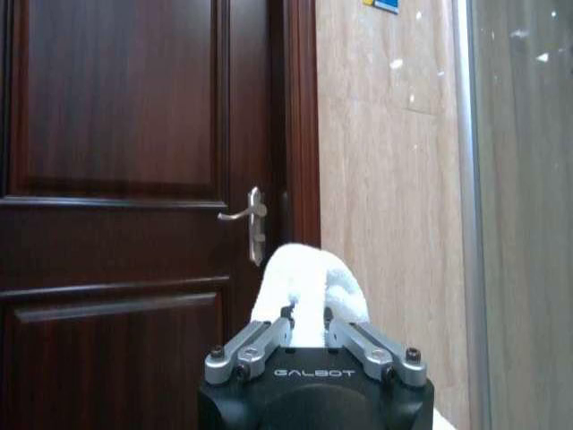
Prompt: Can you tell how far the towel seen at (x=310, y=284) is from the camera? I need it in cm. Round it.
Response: ~20cm.

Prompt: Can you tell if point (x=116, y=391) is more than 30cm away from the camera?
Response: Yes.

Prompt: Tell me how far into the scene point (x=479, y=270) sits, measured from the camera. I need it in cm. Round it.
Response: ~86cm.

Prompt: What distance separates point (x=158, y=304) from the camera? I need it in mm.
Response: ~665mm.

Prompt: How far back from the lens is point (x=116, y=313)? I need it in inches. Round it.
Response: ~25in.

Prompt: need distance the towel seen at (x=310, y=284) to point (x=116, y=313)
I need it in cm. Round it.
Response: ~59cm.

